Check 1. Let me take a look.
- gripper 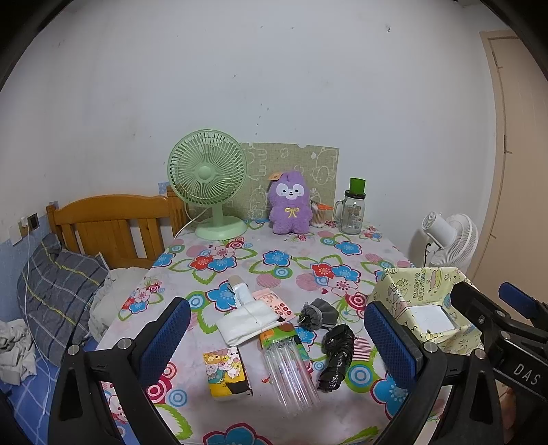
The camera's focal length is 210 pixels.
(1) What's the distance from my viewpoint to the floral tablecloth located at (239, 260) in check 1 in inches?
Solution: 20.4
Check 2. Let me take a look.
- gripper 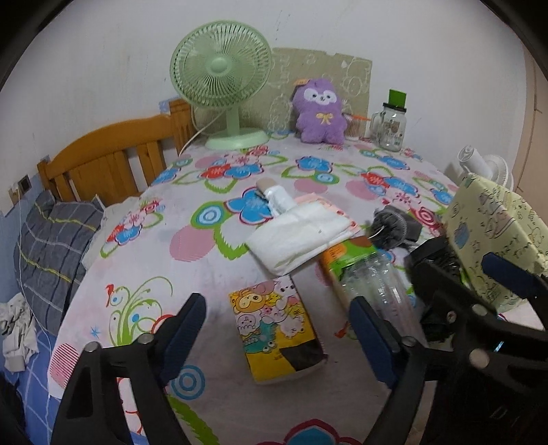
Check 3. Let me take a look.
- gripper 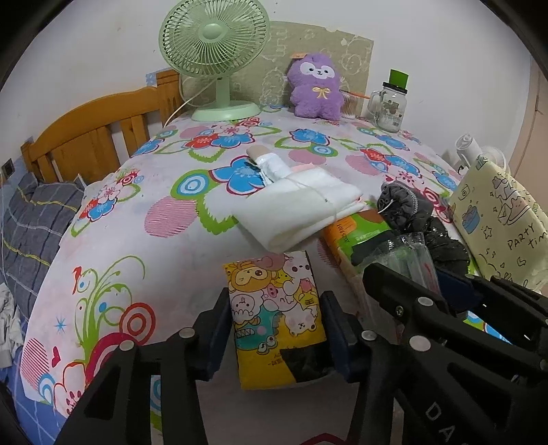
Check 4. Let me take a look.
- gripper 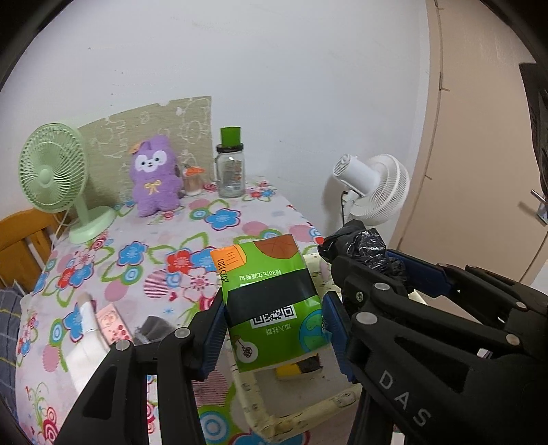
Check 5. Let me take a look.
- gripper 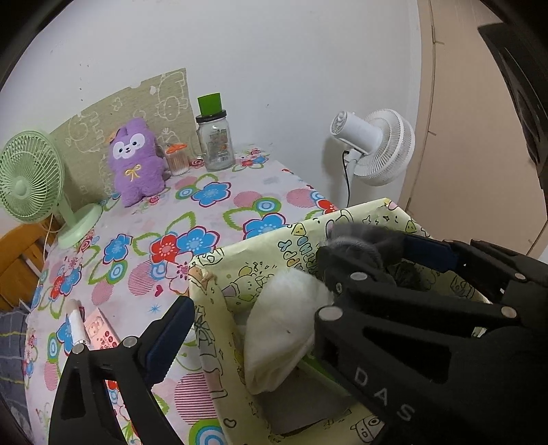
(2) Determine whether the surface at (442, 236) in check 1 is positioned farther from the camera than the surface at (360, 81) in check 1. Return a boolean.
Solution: True
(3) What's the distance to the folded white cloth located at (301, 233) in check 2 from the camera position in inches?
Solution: 7.1
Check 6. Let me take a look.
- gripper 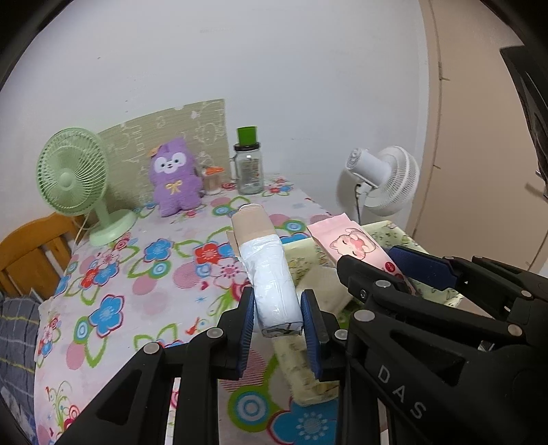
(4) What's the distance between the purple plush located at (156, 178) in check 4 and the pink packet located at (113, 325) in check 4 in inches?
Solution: 14.5
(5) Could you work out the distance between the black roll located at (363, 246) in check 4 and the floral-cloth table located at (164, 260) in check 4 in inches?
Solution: 13.6
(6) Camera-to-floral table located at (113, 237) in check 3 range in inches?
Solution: 6.3
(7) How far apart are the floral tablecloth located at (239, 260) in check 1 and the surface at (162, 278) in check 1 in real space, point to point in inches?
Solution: 7.8
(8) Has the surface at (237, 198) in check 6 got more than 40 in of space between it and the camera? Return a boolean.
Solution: False
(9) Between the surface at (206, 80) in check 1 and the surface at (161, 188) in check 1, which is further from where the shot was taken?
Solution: surface at (161, 188) in check 1
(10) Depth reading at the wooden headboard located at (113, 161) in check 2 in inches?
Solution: 22.8
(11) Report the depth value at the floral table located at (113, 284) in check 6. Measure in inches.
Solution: 12.3
